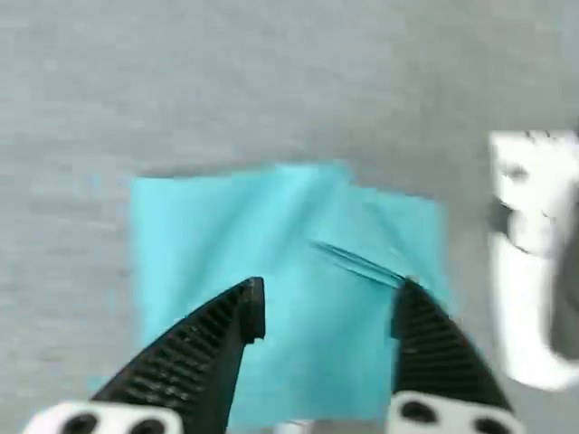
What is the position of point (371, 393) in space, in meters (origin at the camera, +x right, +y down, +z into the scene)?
(0.054, 0.106, 0.244)

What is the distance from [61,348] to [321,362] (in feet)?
0.472

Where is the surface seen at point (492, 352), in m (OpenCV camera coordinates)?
(0.136, 0.088, 0.263)

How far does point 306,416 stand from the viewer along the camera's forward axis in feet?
0.802

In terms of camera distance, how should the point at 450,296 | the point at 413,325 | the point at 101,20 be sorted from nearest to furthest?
the point at 413,325
the point at 101,20
the point at 450,296

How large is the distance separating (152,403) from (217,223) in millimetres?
154

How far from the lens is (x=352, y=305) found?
0.775ft

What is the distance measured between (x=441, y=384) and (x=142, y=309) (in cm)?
18.2

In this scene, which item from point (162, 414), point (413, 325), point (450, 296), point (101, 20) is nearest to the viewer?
point (162, 414)

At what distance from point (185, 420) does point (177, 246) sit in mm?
159

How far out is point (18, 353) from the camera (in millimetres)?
221

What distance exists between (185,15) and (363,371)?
22.1 centimetres

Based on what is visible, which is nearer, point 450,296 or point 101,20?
point 101,20

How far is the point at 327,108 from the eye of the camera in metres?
0.233

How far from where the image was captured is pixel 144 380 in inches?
3.33

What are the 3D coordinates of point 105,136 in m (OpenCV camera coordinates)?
(-0.092, -0.040, 0.218)

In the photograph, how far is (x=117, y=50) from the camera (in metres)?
0.215

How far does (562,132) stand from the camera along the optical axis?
0.839 ft

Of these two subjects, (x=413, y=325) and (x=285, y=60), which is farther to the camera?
(x=285, y=60)

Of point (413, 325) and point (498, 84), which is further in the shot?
point (498, 84)

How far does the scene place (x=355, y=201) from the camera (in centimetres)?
23.1

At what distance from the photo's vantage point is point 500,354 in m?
0.264

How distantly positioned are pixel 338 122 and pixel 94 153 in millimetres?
134
